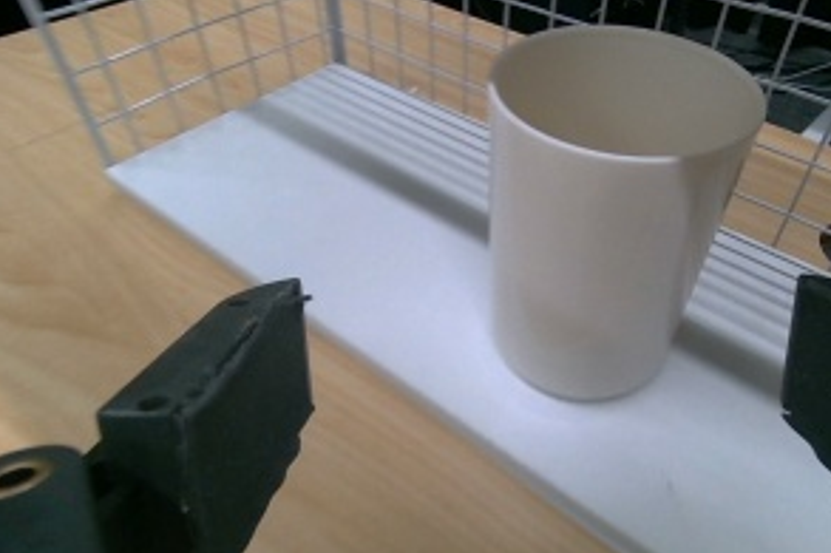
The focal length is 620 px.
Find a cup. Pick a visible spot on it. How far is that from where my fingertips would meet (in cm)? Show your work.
Where the fingertips would meet: at (544, 299), depth ≈ 11.2 cm
Cup: at (622, 109), depth ≈ 19.8 cm
Forward = object depth − fingertip depth = 19.8 − 11.2 = 8.6 cm
Right of the fingertips ≈ 3.2 cm
Down from the fingertips ≈ -5.6 cm
Straight-line distance = √(forward² + right² + down²) = √(8.6² + 3.2² + (-5.6)²) = 10.7 cm
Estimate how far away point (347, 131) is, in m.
0.33
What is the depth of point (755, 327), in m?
0.24
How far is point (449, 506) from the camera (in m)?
0.20
